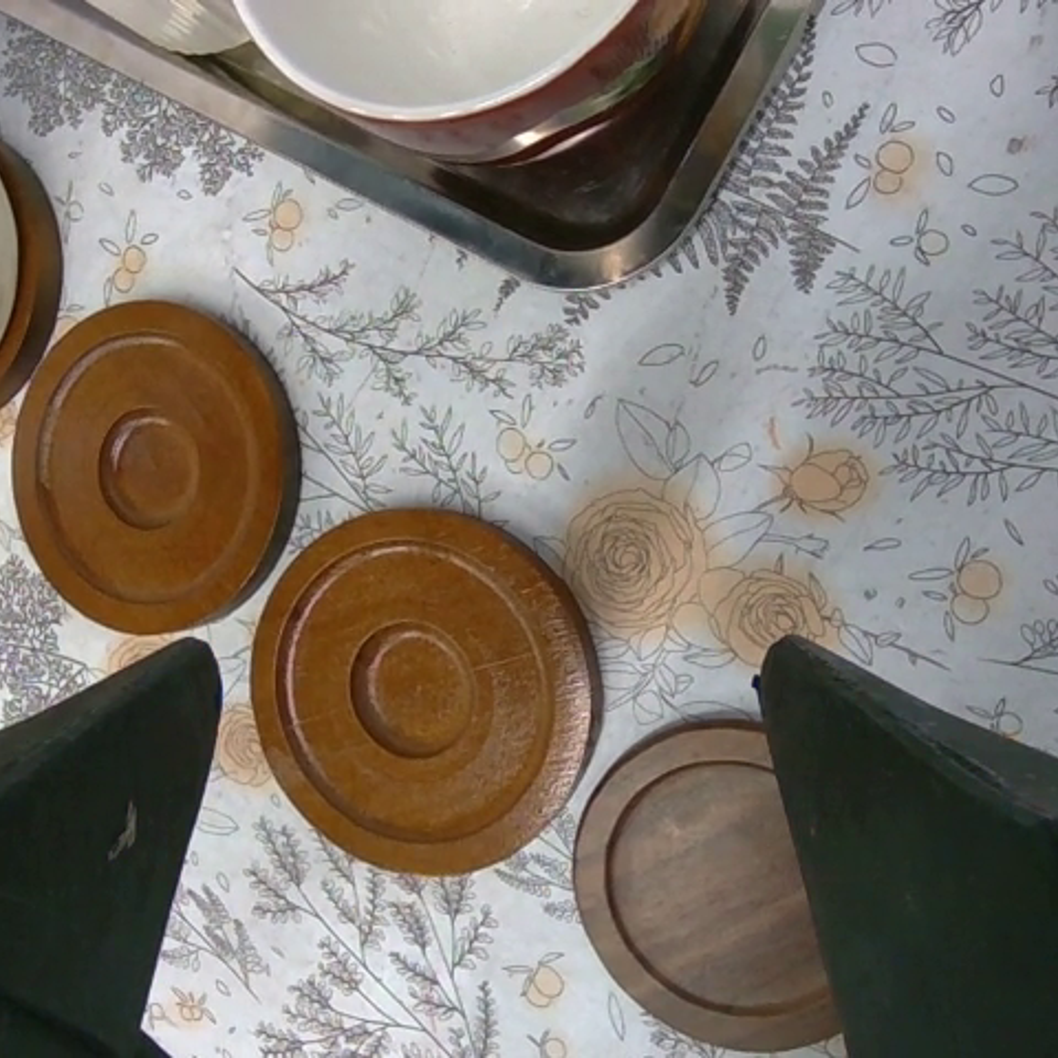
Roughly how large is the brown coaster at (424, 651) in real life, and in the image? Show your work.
Physical span ≈ 10.7 cm
Edges: (425, 512), (425, 873)
Apparent span = 873 - 512 = 361 px
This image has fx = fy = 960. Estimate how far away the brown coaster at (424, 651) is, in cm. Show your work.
Distance = focal length · physical span / apparent span = 960 · 10.7 / 361 = 28.5 cm
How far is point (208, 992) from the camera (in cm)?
32.3
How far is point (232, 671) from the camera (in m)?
0.31
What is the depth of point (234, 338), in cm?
30.0
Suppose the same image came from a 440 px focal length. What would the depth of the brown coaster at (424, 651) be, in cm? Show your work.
Distance = focal length · physical span / apparent span = 440 · 10.7 / 361 = 13.0 cm
